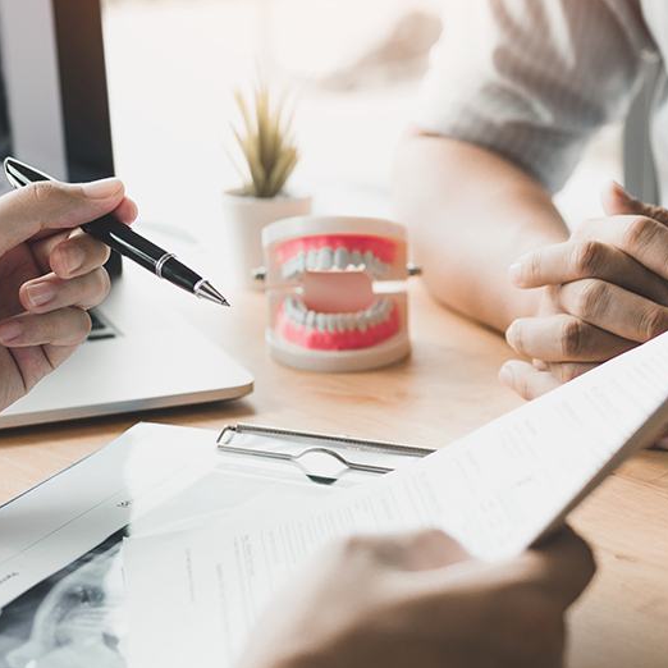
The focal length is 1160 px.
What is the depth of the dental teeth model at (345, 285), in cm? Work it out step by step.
Edge pixels: (336, 216), (336, 372)
Real size ~ 12.8 cm
Apparent size = 372 - 216 = 156 px
Depth = focal length * real size / apparent size = 1160 * 12.8 / 156 = 95.2 cm
